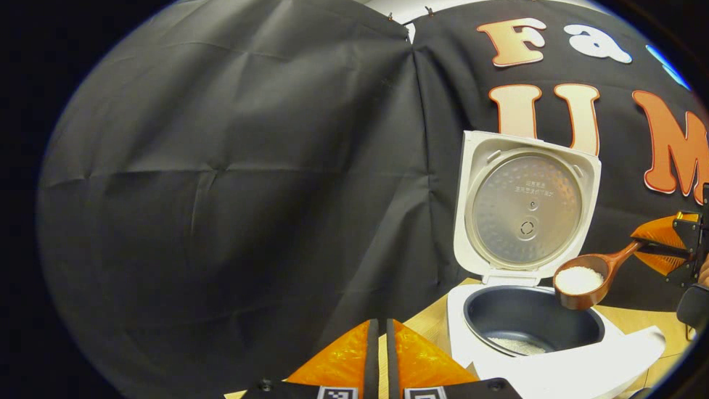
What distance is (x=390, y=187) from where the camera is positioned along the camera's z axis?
2.457 ft

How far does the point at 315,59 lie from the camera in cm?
61.0

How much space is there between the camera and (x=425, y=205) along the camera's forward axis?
0.76 metres

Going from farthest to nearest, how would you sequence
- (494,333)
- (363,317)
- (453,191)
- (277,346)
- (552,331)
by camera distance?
1. (453,191)
2. (363,317)
3. (277,346)
4. (494,333)
5. (552,331)

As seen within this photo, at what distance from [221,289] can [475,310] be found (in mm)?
525

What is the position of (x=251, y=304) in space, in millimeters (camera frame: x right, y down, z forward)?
(-266, 286, 485)

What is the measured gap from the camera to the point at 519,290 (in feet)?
0.85

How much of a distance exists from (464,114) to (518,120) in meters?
0.24

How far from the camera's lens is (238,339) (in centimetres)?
45.0

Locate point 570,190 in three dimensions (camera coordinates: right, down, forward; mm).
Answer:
(315, -27, 234)

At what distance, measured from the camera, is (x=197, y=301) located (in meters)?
0.40

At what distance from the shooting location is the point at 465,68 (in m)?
0.69

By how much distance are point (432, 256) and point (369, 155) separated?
0.44m

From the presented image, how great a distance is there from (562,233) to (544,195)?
0.267 ft

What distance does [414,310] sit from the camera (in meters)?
0.70

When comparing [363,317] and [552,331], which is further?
[363,317]

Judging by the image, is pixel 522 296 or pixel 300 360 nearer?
pixel 522 296

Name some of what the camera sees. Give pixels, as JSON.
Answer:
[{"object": "rice cooker", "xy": [555, 371]}]
